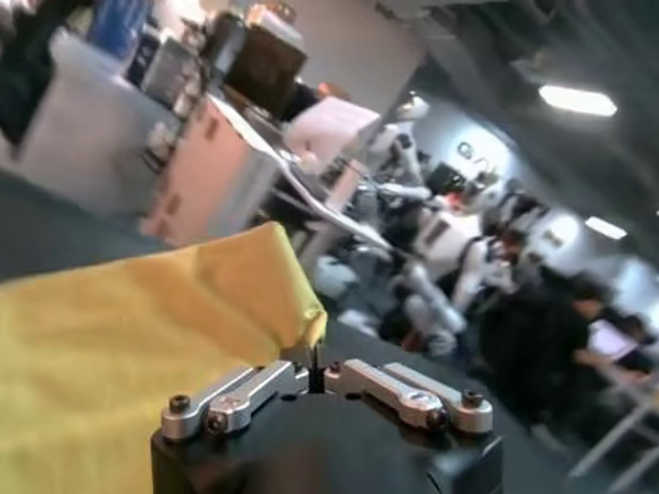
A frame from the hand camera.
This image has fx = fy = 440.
the surface at [43, 42] depth (from camera) (centimetres) = 152
camera depth of the surface at [591, 371] (centimetres) = 304
the shirt at [67, 364] depth (from camera) (centimetres) = 31
line length the shirt at [67, 364] to the surface at [533, 369] (centimetres) = 330
the surface at [357, 36] z distance from camera (centimetres) = 733
closest between the surface at [403, 289] and the surface at [533, 369] = surface at [403, 289]
nearer the camera, the surface at [337, 275] or the surface at [486, 57] = surface at [337, 275]
the surface at [337, 275] ↔ the surface at [43, 42] distance (centimetres) = 212
